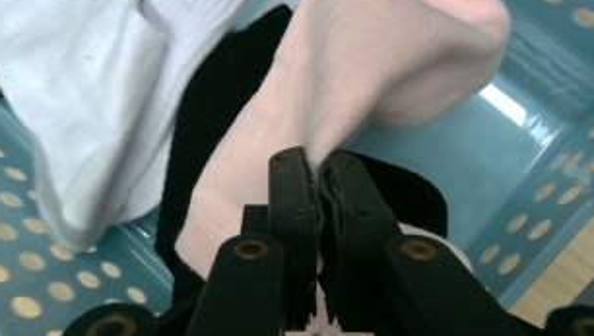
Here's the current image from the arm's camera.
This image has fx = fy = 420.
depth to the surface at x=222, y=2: 159mm
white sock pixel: x=98, y=68
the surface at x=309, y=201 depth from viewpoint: 84mm
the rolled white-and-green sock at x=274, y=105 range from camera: can't see any rolled white-and-green sock
